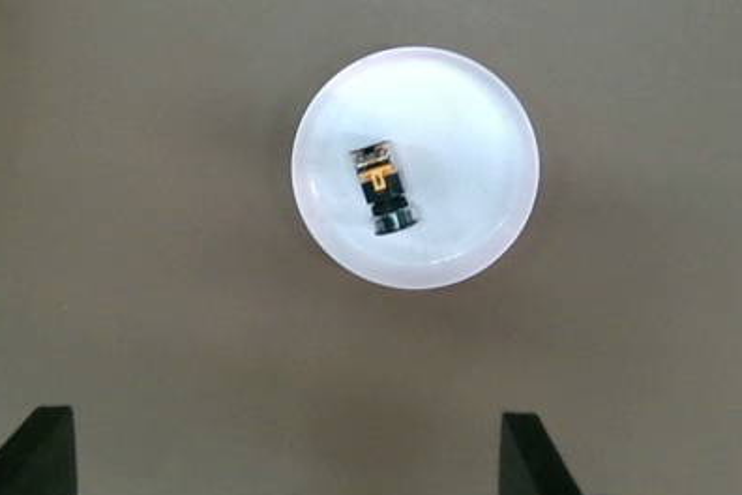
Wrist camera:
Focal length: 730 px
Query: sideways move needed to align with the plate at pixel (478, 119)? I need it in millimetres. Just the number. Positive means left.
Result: -117
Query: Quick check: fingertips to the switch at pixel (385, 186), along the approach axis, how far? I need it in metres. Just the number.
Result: 0.382
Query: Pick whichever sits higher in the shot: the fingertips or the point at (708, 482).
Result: the fingertips
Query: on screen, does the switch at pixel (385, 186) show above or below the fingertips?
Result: above
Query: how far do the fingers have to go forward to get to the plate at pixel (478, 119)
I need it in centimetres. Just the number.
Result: 38.9
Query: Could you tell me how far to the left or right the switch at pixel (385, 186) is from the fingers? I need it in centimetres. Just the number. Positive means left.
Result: -4.7
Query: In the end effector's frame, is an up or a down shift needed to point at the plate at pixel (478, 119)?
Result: up
